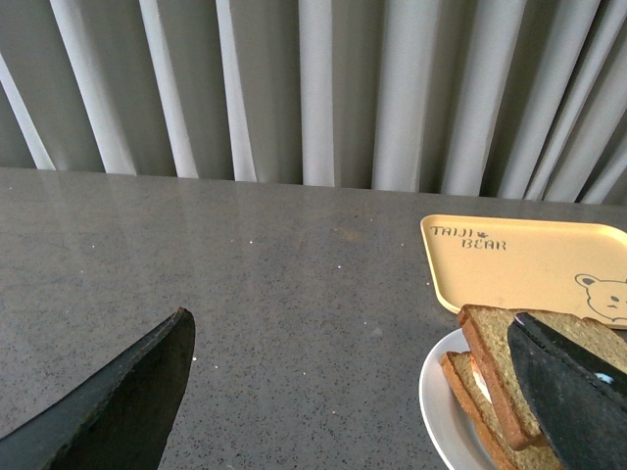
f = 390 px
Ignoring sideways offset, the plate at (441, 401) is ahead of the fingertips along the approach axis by 0.134 metres.
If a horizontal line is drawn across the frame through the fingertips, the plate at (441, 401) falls below it.
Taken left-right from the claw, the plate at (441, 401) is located 0.097 metres to the right.
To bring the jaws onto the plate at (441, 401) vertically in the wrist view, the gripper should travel 0.208 metres down.
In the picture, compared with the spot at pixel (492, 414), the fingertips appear higher.
